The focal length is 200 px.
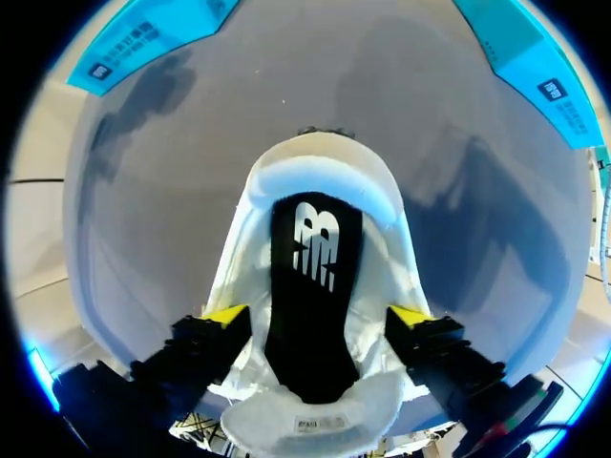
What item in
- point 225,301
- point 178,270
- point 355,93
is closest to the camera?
point 225,301

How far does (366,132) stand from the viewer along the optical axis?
158 mm

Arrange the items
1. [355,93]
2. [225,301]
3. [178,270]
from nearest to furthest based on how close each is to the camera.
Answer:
[225,301] < [355,93] < [178,270]

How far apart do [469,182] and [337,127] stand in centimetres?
14.4

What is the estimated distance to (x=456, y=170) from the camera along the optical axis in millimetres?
158

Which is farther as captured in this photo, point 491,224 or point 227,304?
point 491,224

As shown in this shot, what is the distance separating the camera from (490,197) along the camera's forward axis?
0.524 ft

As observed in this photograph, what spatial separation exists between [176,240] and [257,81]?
187 millimetres

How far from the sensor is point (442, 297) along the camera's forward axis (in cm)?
17.5

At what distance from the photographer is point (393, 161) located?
0.526 ft

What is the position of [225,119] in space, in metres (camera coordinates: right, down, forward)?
(-0.092, -0.113, 0.159)

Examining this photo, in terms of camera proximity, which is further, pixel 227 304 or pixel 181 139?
pixel 181 139

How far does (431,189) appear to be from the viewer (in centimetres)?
16.2

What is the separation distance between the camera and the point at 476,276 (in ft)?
0.560

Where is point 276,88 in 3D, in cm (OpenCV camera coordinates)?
(-4.1, -14.2, 15.4)

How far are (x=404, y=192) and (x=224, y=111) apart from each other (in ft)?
0.626

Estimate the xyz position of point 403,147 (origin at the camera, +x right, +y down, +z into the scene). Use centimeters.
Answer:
(7.6, -7.9, 15.8)

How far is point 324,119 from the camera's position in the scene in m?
0.158

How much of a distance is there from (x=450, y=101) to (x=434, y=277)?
0.191 metres

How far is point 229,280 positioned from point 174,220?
14.3 centimetres

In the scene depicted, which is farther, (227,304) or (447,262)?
(447,262)

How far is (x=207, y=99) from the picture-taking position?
0.512 ft

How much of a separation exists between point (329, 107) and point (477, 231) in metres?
0.194
